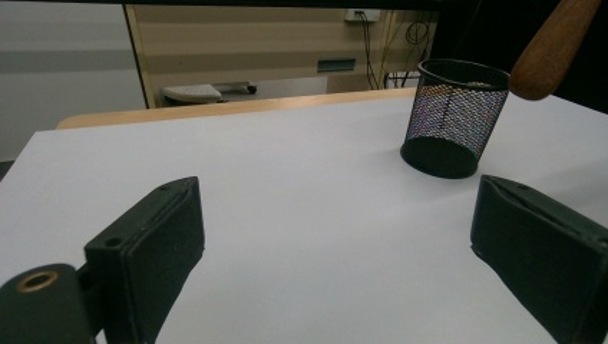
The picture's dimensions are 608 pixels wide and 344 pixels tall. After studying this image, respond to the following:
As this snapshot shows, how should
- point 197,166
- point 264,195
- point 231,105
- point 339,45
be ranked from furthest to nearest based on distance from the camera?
point 339,45 → point 231,105 → point 197,166 → point 264,195

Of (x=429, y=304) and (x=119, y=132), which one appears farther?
(x=119, y=132)

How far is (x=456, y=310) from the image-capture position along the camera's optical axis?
0.627ft

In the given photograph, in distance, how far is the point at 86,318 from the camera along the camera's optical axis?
5.0 cm

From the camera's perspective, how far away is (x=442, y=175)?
1.043 feet

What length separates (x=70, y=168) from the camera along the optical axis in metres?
0.293

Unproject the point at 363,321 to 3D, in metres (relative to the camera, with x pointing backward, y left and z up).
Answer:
(-0.182, -0.035, -0.088)

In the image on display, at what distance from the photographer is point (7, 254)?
207mm

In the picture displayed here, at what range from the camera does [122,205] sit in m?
0.255

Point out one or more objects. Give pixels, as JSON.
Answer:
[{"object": "mesh cup", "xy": [449, 119]}]

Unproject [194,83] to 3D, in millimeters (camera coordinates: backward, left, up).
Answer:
(-1393, 495, 396)

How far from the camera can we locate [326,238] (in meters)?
0.237

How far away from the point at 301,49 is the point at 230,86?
868 mm

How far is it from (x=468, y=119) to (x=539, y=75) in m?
0.080

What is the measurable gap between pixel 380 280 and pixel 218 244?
0.381 feet

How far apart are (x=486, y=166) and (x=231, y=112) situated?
0.350 metres

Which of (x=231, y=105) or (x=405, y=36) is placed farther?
(x=405, y=36)

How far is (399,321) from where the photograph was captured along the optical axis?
18.2 cm
